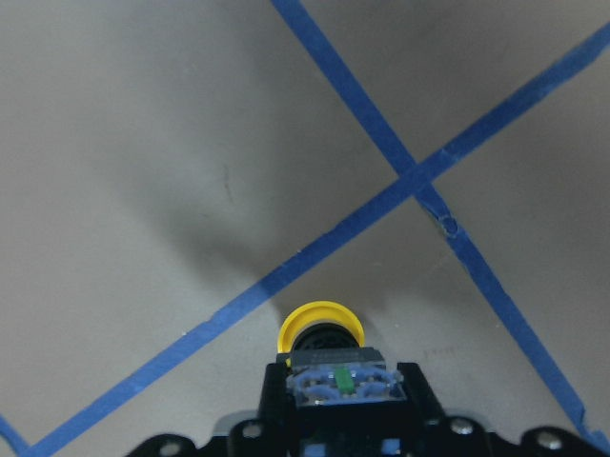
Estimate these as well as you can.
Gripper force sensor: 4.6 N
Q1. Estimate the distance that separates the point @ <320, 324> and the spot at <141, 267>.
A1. Estimated: 9.0 cm.

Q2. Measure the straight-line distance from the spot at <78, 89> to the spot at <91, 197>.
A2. Just about 4.9 cm.

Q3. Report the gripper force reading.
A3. 4.6 N

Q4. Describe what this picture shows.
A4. A dark gripper at the bottom edge is over a round yellow-rimmed object with a dark centre, on a grey surface marked with crossing strips of blue tape.

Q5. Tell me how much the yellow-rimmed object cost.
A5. Can't tell from the photo.

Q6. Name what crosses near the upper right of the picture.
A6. Two strips of blue tape.

